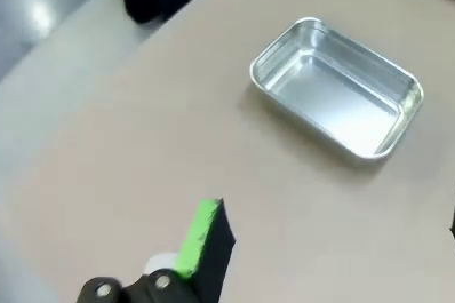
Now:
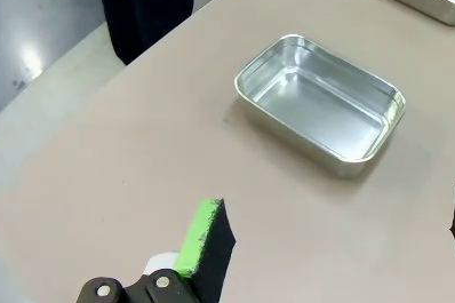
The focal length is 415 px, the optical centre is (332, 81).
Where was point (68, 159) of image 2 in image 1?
[81, 148]
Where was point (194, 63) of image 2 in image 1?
[208, 44]
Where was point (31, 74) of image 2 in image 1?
[39, 35]
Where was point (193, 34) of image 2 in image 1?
[206, 12]
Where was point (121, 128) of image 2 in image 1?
[134, 115]
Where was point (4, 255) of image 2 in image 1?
[21, 248]
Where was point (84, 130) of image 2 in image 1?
[96, 117]
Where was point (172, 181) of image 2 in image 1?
[187, 170]
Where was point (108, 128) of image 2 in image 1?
[120, 115]
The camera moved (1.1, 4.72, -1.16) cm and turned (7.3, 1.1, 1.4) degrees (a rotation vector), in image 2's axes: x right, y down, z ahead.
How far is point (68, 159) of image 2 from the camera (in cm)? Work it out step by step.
Same point in image 1: (81, 148)
Lens distortion: too large to triangulate
Depth by eye ≈ 42.0 cm
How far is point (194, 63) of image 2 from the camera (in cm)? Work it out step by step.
Same point in image 1: (208, 44)
Lens distortion: too large to triangulate
Depth by eye ≈ 54.8 cm
